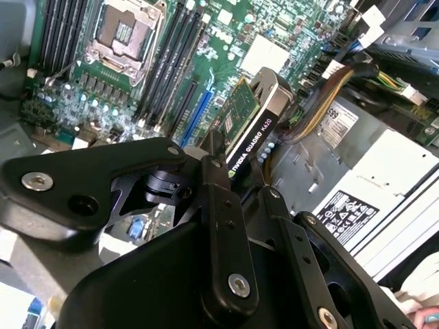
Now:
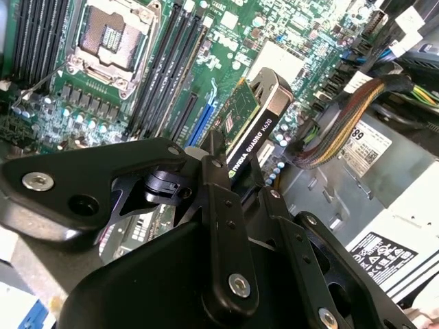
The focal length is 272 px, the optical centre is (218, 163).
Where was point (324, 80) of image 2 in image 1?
[307, 69]
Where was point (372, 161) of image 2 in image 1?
[343, 134]
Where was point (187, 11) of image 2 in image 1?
[189, 9]
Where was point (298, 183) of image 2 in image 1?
[285, 160]
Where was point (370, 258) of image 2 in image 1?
[340, 214]
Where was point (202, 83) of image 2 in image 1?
[201, 72]
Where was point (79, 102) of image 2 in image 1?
[94, 88]
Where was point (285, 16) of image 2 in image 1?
[273, 13]
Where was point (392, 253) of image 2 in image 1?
[358, 209]
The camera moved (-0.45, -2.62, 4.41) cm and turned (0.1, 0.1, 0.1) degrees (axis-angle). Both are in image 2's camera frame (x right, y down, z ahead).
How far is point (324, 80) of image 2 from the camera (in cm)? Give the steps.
Match in image 1: (307, 69)
Lens distortion: small
With the camera's turn undone = (307, 69) rotated by (-0.1, -0.1, -0.1) degrees = (306, 69)
Disparity in x = 306 - 324 = -18 px
Pixels from centre = 306 - 218 = 88 px
Depth = (focal length × move right - pixels from centre × move ahead) / disparity = (272 × (-0.45) - 88 × 4.41) / (-18) = (-122.4 - 388.08) / (-18) = -510.48 / (-18) = 28.4 cm
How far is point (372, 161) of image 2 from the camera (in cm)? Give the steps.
Match in image 1: (343, 134)
Lens distortion: small
With the camera's turn undone = (343, 134) rotated by (-0.1, -0.1, -0.1) degrees = (342, 134)
Disparity in x = 342 - 372 = -30 px
Pixels from centre = 342 - 218 = 124 px
Depth = (focal length × move right - pixels from centre × move ahead) / disparity = (272 × (-0.45) - 124 × 4.41) / (-30) = (-122.4 - 546.84) / (-30) = -669.24 / (-30) = 22.3 cm
